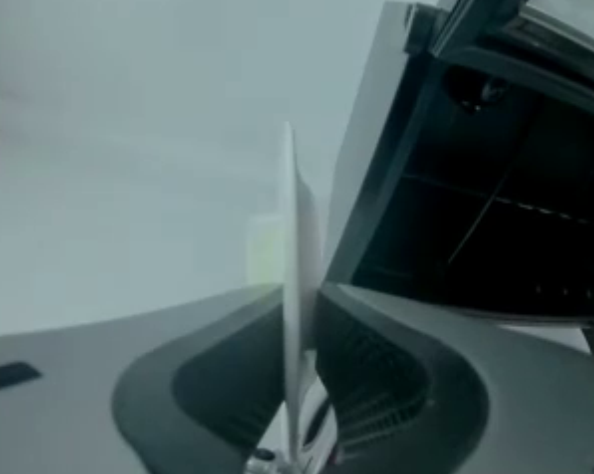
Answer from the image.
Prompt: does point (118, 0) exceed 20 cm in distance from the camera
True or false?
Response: True.

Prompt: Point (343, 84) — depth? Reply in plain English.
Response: It's 66.8 cm away.

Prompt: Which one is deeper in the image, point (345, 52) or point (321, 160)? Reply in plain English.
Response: The more distant is point (321, 160).

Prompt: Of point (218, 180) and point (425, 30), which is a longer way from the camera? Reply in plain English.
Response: Point (218, 180) is further.

